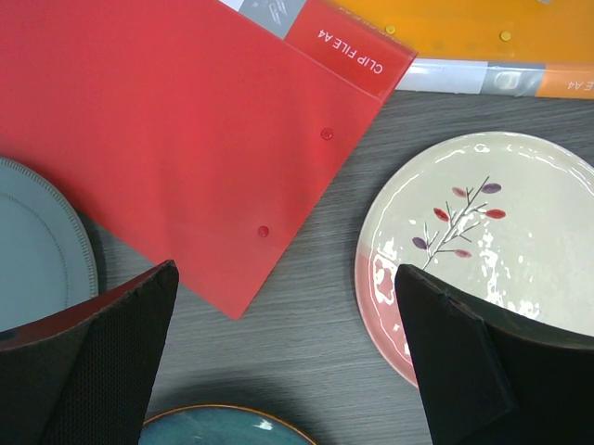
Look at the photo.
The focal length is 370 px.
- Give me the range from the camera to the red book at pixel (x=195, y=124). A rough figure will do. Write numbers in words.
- two hundred eighty-one millimetres
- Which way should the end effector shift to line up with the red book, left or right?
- left
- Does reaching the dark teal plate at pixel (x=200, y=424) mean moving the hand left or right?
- left
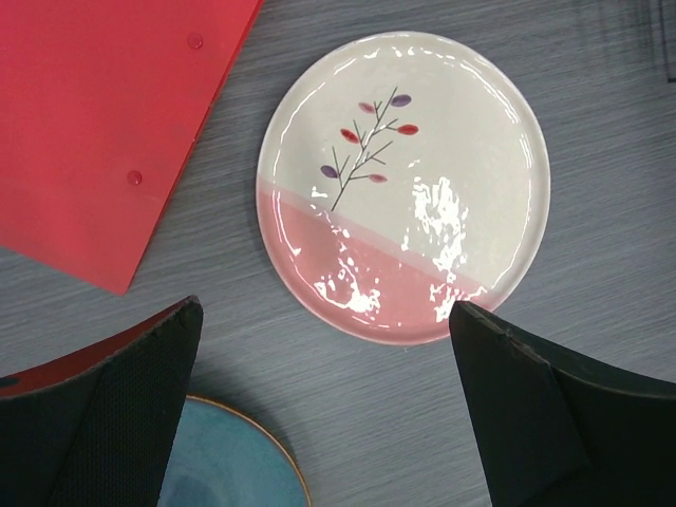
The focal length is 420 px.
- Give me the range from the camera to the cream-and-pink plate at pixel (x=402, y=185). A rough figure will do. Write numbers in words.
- two hundred eighty-seven millimetres
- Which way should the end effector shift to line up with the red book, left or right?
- left
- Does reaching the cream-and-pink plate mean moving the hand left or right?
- right
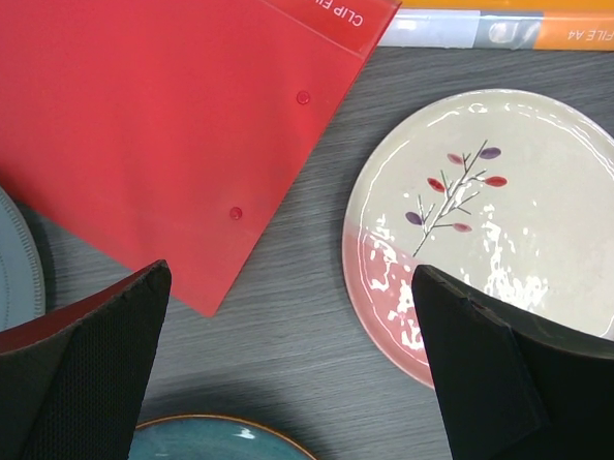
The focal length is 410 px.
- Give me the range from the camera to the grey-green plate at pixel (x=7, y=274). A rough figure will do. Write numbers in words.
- two hundred seventy millimetres
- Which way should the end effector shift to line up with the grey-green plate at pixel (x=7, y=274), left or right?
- left
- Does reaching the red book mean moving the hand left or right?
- left
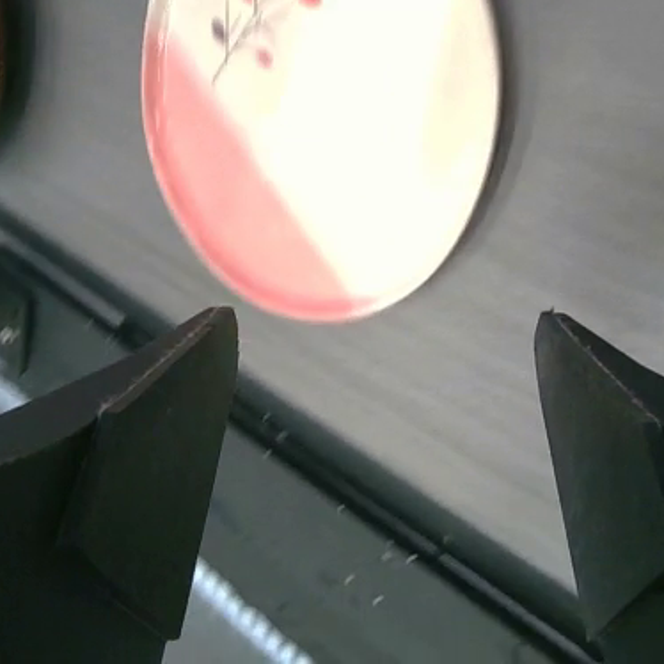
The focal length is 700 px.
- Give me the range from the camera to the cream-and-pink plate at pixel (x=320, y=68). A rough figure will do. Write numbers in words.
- three hundred seventeen millimetres
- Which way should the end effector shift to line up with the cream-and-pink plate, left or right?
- left
